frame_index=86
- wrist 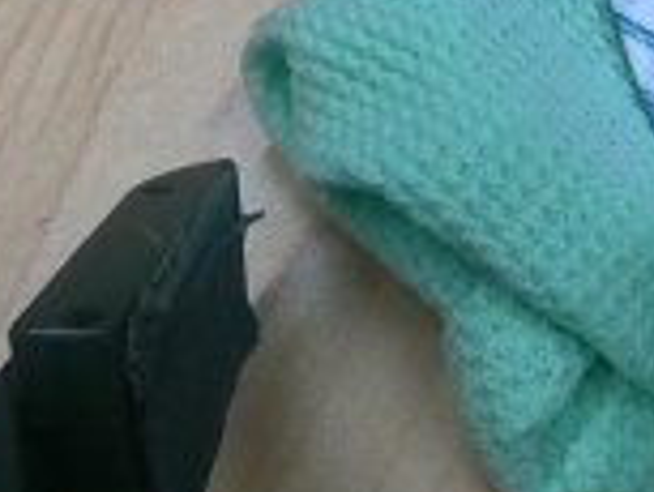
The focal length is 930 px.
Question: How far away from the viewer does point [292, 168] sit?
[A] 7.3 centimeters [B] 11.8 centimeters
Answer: B

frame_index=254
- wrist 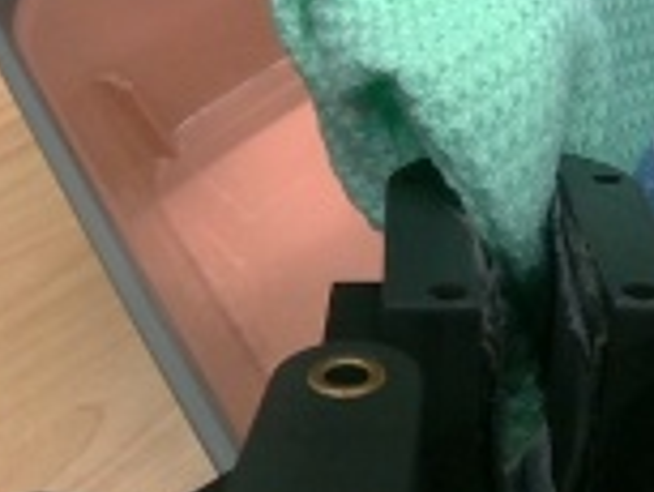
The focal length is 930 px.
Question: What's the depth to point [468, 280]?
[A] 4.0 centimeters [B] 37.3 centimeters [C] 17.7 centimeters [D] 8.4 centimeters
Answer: D

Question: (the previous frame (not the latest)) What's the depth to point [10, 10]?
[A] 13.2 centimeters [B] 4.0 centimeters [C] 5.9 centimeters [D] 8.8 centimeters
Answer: A

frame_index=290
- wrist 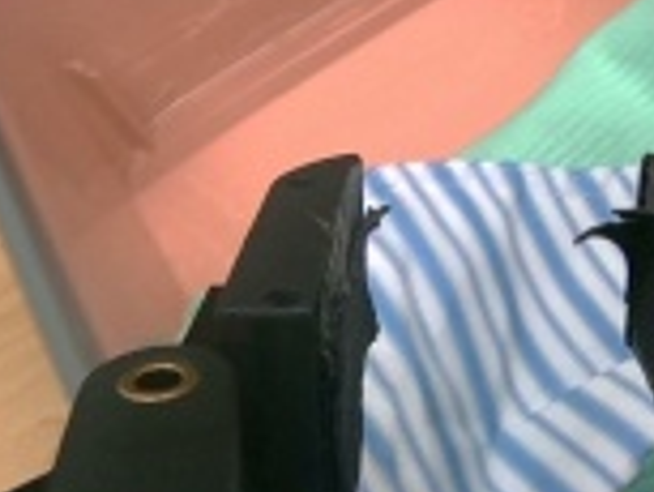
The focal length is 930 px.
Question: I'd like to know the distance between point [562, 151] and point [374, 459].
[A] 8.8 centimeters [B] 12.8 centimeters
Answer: A

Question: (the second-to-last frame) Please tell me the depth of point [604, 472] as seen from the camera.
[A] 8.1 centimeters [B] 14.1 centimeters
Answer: A

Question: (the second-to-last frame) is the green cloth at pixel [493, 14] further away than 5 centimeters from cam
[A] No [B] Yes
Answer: B

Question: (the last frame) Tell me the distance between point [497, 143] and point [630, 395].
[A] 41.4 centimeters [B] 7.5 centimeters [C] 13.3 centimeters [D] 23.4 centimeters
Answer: B

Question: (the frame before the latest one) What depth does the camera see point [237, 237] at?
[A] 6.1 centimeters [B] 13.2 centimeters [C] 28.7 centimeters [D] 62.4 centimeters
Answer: C

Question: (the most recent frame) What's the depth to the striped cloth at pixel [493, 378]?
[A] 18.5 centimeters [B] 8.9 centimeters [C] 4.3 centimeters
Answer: A

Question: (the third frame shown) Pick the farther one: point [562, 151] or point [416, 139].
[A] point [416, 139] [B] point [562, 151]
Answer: A

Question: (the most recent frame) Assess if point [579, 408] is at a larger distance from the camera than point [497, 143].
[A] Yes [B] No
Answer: B

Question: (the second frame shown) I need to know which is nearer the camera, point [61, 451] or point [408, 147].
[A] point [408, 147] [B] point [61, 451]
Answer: A

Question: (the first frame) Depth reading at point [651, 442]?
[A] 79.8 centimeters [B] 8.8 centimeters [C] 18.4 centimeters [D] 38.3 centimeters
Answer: B

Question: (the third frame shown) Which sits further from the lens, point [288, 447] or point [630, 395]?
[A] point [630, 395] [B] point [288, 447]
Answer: A

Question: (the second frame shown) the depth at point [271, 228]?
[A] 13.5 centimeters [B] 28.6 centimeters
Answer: B

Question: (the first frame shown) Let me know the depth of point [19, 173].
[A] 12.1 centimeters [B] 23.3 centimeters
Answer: A

